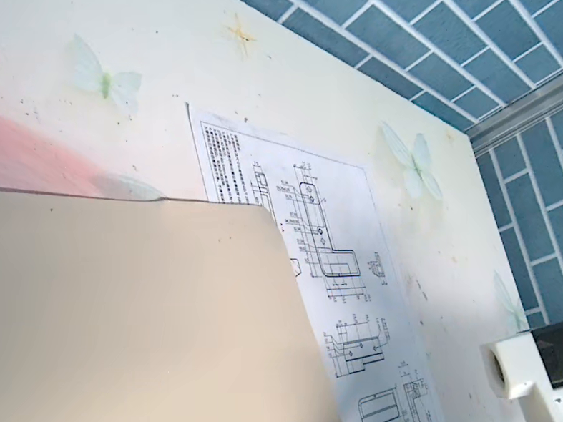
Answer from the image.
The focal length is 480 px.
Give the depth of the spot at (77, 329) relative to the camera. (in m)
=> 0.204 meters
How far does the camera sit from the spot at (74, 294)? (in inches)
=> 8.3 inches
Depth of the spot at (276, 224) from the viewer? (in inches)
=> 13.2 inches
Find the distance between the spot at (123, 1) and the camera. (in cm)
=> 31.6 centimeters
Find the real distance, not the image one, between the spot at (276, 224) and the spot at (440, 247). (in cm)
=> 26.5 centimeters
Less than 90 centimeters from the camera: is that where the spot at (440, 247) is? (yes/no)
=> Yes
